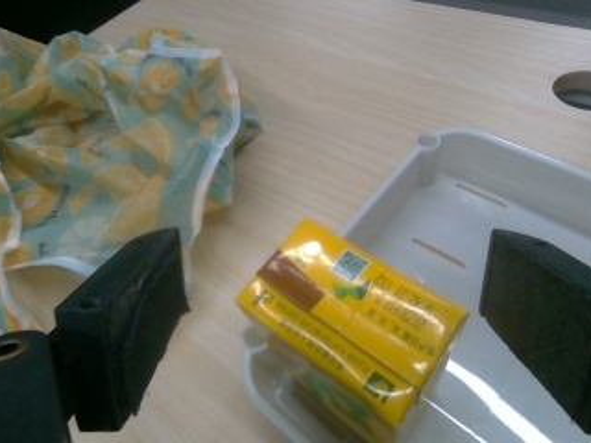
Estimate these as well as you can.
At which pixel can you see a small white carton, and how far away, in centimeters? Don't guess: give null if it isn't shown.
null

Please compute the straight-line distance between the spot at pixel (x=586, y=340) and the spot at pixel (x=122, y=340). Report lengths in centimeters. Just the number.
7.9

